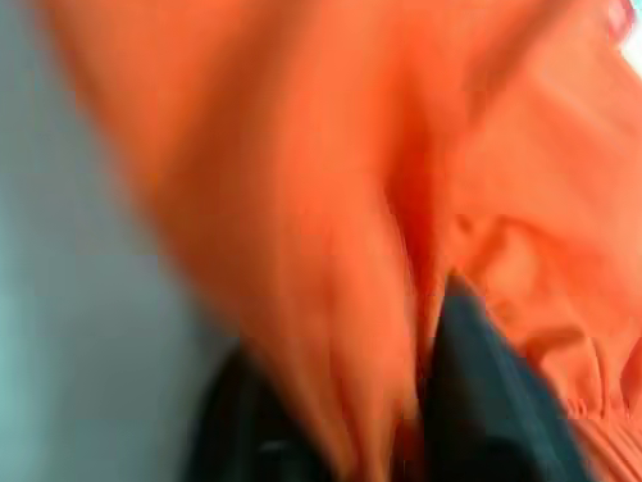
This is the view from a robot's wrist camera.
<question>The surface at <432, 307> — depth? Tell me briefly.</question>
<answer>The surface at <432, 307> is at a depth of 0.062 m.</answer>
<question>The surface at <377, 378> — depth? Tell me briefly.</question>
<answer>The surface at <377, 378> is at a depth of 0.061 m.</answer>
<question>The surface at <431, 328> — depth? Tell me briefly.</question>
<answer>The surface at <431, 328> is at a depth of 0.061 m.</answer>
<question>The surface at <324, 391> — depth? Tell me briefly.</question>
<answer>The surface at <324, 391> is at a depth of 0.060 m.</answer>
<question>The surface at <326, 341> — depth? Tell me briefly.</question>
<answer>The surface at <326, 341> is at a depth of 0.061 m.</answer>
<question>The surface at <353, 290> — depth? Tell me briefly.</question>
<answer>The surface at <353, 290> is at a depth of 0.062 m.</answer>
